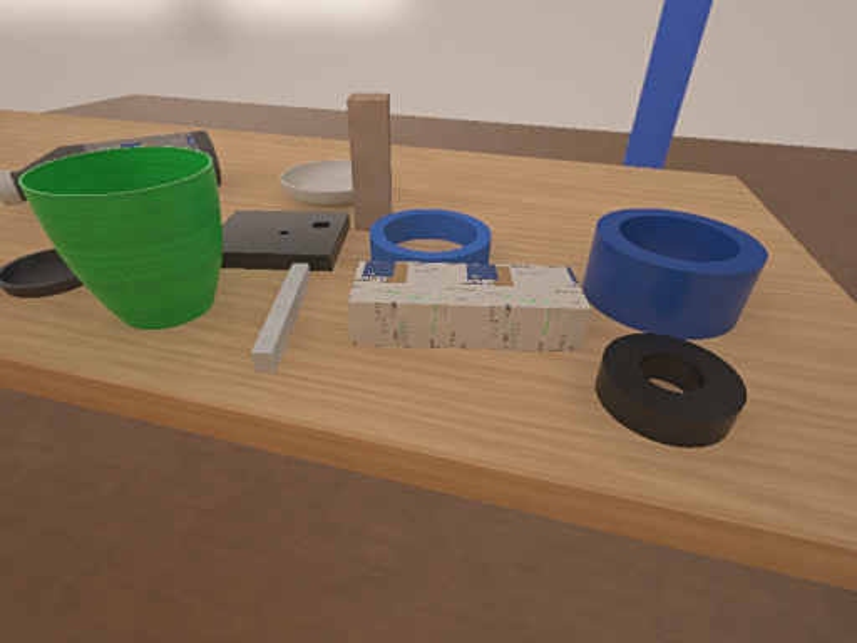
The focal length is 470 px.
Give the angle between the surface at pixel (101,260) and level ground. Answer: Approximately 82 deg
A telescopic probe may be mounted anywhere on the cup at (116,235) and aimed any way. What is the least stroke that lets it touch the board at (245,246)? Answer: Approximately 2 centimeters
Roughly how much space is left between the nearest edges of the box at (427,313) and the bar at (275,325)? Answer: Approximately 4 centimeters
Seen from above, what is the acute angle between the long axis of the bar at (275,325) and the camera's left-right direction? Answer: Approximately 89 deg
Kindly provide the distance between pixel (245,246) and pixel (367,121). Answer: Approximately 14 centimeters
